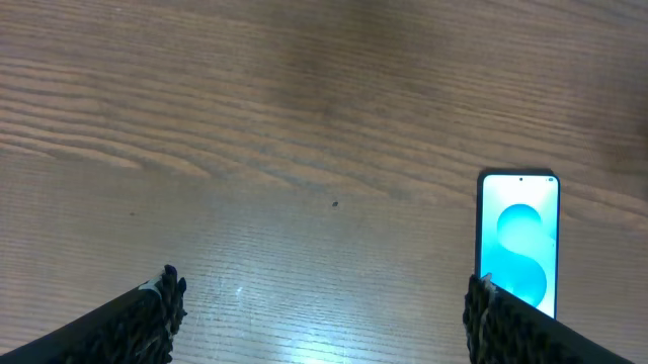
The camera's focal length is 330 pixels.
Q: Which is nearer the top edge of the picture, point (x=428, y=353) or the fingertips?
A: The fingertips
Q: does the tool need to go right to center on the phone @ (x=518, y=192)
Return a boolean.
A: True
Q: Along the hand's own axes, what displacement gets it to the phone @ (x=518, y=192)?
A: Right 6.9 inches; down 2.7 inches; forward 7.7 inches
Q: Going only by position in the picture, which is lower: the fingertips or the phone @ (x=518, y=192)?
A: The fingertips
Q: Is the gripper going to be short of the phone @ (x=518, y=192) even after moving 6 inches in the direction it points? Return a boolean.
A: True
